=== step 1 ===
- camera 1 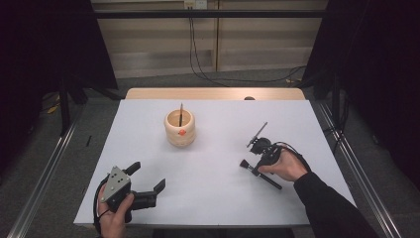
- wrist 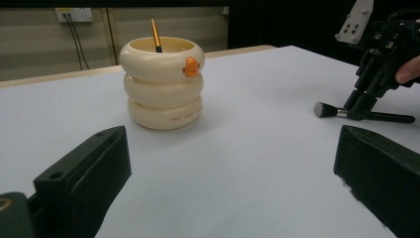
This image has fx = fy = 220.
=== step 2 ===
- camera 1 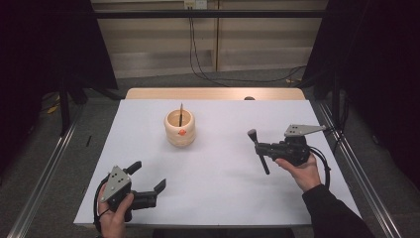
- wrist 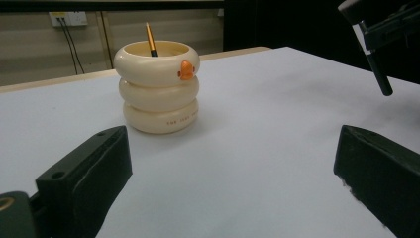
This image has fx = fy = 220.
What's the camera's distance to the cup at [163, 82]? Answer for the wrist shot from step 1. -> The cup at [163, 82] sits about 9.5 inches away.
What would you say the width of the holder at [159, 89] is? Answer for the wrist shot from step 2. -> 3.8 inches
